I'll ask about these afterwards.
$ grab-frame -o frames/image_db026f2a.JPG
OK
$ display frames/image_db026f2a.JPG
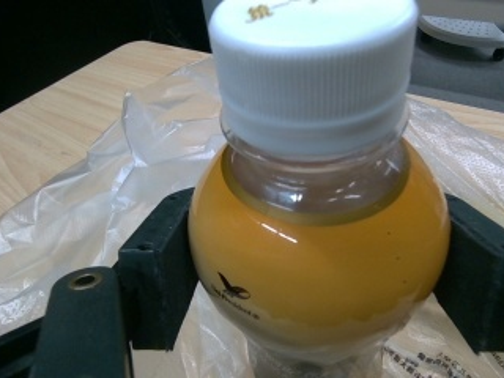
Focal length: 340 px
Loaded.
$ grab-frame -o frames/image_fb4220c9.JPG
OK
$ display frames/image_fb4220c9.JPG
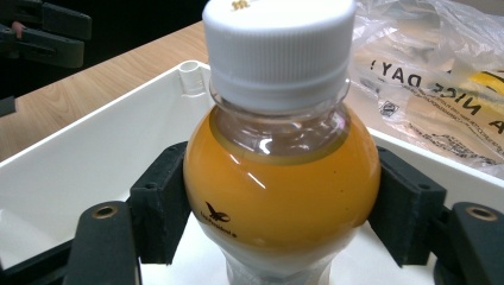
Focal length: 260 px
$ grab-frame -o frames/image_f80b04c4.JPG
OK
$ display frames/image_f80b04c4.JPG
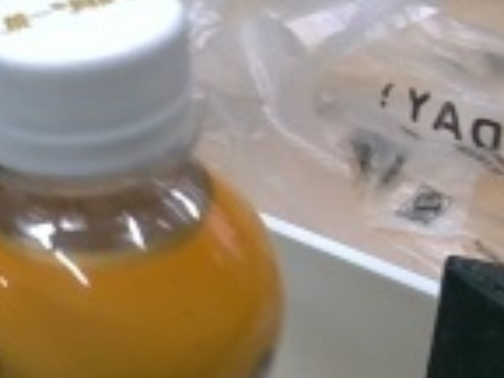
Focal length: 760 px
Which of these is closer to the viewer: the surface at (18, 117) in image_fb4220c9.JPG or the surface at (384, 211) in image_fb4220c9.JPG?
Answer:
The surface at (384, 211) in image_fb4220c9.JPG.
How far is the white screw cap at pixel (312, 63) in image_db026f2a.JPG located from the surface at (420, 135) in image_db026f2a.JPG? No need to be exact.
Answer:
12 cm.
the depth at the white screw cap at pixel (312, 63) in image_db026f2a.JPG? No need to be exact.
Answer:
5 cm.
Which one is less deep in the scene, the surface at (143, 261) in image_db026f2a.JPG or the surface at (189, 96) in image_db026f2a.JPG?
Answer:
The surface at (143, 261) in image_db026f2a.JPG.
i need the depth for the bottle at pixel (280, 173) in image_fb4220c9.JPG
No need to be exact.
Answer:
6 cm.
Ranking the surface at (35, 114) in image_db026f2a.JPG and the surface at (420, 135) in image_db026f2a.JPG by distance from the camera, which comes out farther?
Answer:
The surface at (35, 114) in image_db026f2a.JPG.
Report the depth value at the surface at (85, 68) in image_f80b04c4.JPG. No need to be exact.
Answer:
9 cm.
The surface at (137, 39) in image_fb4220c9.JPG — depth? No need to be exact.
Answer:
116 cm.
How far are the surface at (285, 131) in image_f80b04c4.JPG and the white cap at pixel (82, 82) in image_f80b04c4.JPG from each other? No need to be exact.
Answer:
23 cm.
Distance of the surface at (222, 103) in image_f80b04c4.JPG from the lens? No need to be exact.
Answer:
31 cm.
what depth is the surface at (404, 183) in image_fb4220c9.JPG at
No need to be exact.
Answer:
7 cm.
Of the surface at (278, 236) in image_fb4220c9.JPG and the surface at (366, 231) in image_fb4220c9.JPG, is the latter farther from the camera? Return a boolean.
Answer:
True
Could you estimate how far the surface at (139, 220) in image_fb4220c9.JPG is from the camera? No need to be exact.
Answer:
7 cm.
